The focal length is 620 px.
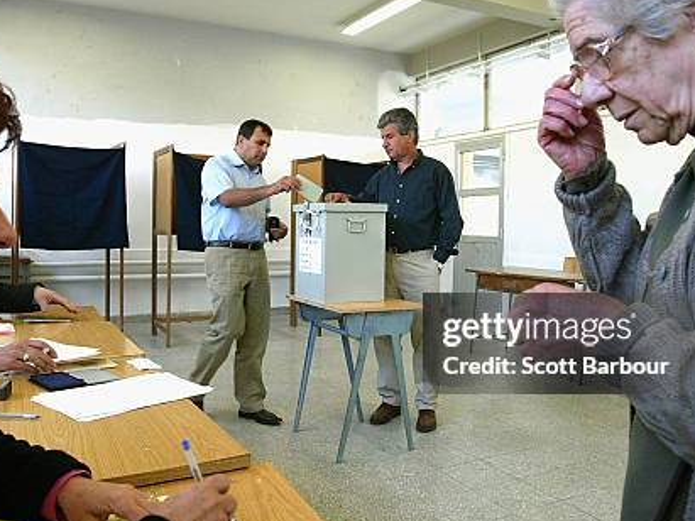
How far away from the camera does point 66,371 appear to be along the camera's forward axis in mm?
1510

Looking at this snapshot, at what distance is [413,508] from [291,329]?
12.0 ft

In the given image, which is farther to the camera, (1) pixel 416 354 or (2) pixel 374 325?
(1) pixel 416 354

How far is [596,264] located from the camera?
0.91 m

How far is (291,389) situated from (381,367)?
732 millimetres

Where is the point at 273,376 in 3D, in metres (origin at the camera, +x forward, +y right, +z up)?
(4.06, -0.49, -0.76)

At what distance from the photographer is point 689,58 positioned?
0.70 metres

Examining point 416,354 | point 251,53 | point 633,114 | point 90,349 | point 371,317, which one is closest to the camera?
point 633,114

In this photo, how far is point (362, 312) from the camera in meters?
2.58

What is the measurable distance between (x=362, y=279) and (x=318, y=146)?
4.33 metres

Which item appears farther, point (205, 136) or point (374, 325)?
point (205, 136)

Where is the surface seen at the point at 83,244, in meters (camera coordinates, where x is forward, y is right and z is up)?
(5.01, -2.17, 0.13)

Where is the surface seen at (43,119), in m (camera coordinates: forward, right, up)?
(5.50, -2.78, 1.29)

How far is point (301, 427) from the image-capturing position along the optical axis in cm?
307

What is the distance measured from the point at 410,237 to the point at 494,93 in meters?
3.59

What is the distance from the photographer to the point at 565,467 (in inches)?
104

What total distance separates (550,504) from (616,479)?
420mm

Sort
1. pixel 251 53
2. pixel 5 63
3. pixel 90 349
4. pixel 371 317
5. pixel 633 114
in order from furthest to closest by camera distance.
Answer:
pixel 251 53 → pixel 5 63 → pixel 371 317 → pixel 90 349 → pixel 633 114

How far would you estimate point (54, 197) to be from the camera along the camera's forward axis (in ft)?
16.1

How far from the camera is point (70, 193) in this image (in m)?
4.97

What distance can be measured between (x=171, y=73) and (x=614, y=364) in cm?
611

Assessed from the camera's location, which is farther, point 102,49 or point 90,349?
point 102,49

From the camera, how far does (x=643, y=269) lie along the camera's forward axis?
815 mm
